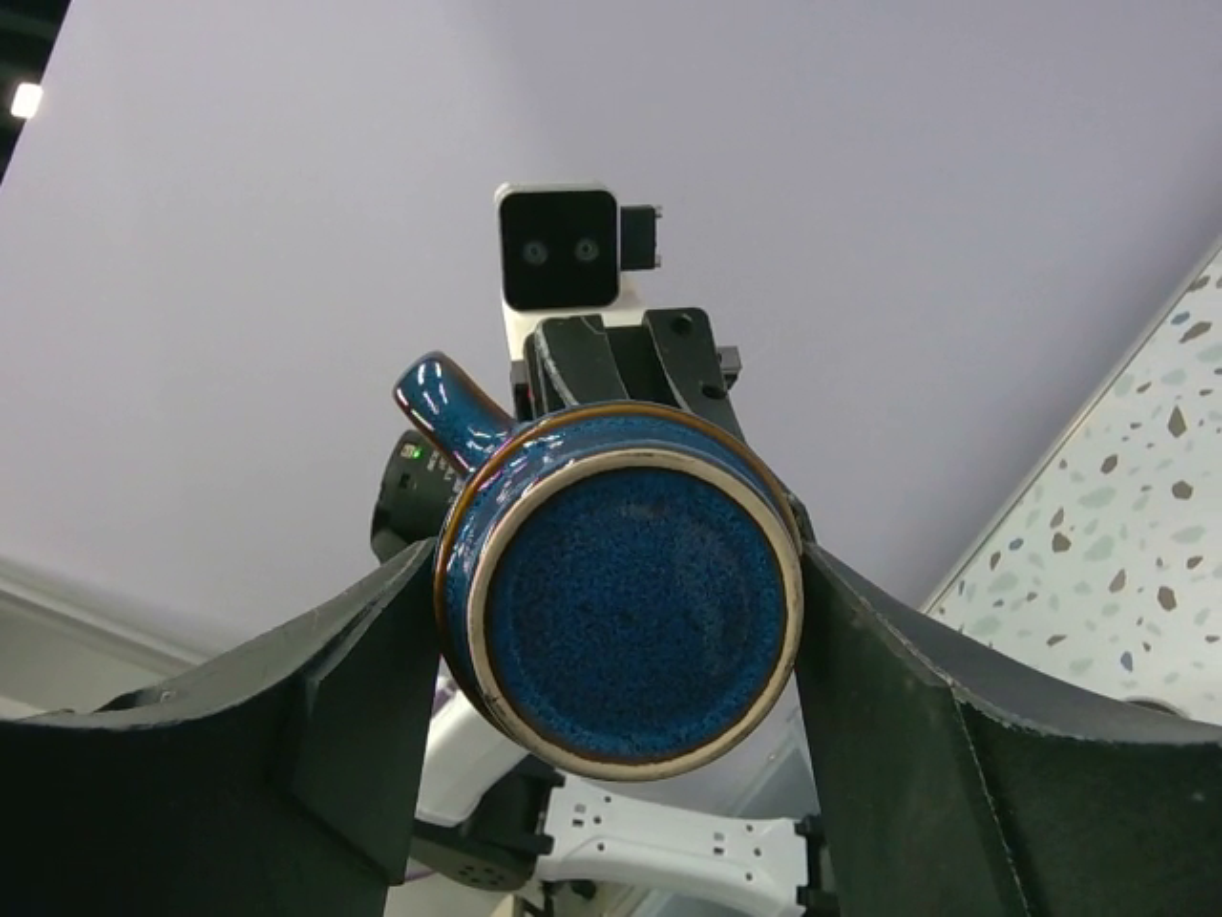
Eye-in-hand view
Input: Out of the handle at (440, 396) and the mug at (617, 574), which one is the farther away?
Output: handle
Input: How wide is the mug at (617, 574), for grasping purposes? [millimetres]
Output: 61
